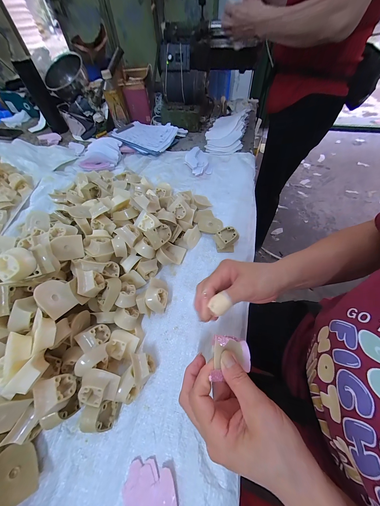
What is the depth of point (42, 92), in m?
0.667
